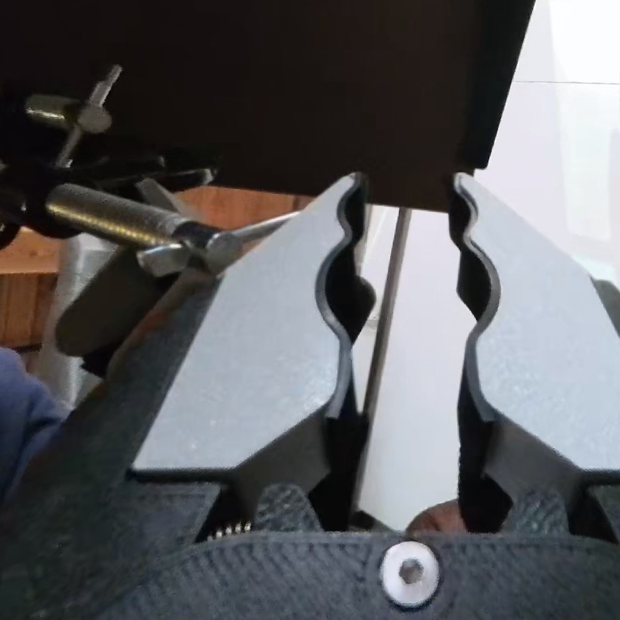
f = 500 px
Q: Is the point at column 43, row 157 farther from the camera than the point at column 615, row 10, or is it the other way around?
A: That's the point at column 615, row 10.
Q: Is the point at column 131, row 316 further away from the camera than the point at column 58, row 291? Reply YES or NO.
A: NO
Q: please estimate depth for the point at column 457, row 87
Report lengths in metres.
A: Close to 0.60m.
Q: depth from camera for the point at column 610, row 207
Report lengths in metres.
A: It's 2.98m away.
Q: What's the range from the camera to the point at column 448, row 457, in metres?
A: 4.08m or so.
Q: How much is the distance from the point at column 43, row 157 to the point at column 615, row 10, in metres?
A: That's roughly 3.86m.
